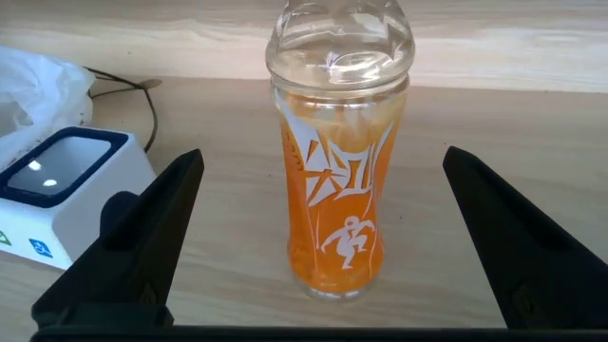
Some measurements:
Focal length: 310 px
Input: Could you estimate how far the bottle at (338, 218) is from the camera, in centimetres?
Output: It's about 16.4 centimetres away.
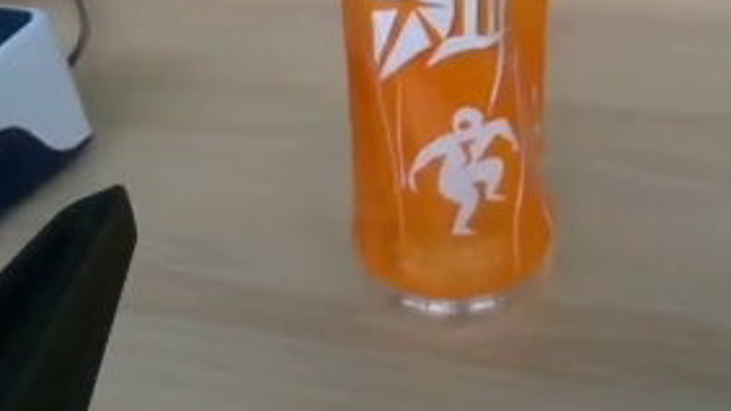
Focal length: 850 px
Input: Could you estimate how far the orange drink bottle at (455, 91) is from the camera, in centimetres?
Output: It's about 23.2 centimetres away.
